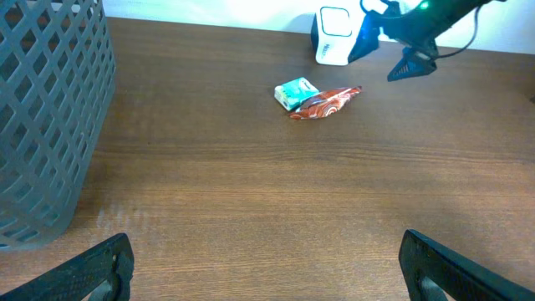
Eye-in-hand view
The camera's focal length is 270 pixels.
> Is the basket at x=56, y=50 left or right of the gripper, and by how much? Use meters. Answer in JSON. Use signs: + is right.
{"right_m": -0.219}
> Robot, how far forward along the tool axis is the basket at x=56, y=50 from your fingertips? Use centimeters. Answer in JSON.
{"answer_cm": 22.4}
